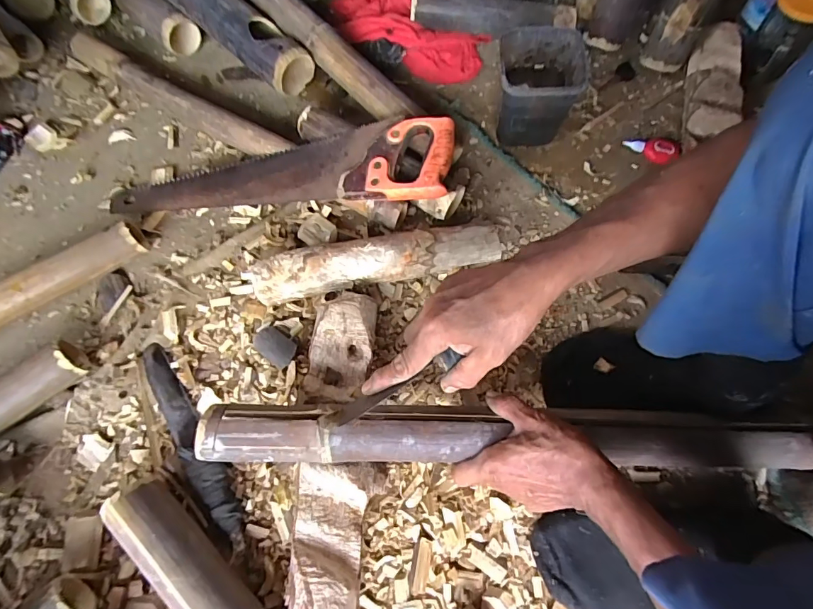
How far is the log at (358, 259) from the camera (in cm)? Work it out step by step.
Opposite edges: (244, 278), (499, 232)
True span ≈ 34.2 cm
Span in pixels = sqrt((499 - 244)^2 + (278 - 232)^2) = 259 px
Focal length ≈ 440 px
Distance = focal length * true span / span in pixels = 440 * 34.2 / 259 = 58.1 cm
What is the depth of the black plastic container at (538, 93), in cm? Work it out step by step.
Opposite edges: (541, 26), (541, 145)
True span ≈ 17.7 cm
Span in pixels = 145 - 26 = 119 px
Distance = focal length * true span / span in pixels = 440 * 17.7 / 119 = 65.4 cm
